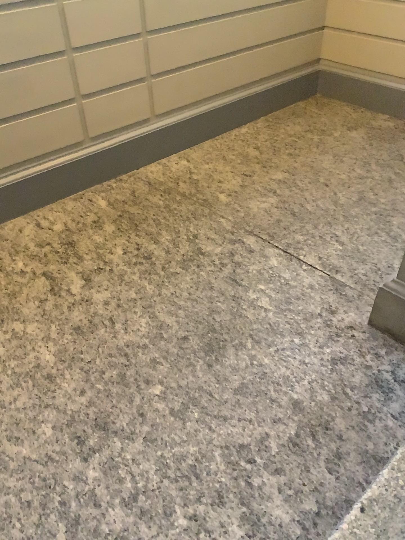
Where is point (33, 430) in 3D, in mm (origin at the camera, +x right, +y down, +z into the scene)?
(-693, 685, 1849)

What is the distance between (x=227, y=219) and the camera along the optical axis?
9.99ft

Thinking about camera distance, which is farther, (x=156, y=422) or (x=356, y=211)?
(x=356, y=211)

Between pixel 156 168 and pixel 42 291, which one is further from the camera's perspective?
pixel 156 168

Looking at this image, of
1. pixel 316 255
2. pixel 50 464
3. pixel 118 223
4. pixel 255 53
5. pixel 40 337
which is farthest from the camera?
pixel 255 53

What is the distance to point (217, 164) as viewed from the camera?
3670mm

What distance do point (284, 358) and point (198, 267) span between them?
801 millimetres

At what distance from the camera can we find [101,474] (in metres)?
1.70

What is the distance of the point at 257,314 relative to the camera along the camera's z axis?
2.34 m

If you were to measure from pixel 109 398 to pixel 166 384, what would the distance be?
26cm

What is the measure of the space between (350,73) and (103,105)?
103 inches

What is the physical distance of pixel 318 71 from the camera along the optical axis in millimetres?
4684

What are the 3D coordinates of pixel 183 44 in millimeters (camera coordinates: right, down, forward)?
(-140, -1706, 3477)

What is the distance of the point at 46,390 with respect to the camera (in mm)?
2000

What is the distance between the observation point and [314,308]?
7.73 ft

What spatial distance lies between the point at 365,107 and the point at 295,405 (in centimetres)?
357

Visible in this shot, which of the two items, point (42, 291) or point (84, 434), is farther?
point (42, 291)

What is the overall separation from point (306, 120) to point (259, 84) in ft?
1.86

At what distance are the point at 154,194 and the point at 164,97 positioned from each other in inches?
33.6

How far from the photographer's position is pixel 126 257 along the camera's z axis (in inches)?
108

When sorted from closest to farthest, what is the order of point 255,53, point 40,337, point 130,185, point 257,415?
1. point 257,415
2. point 40,337
3. point 130,185
4. point 255,53

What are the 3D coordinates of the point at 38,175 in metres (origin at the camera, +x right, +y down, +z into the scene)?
(-1.12, -0.61, 3.08)

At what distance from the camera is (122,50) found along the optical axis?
3.14m
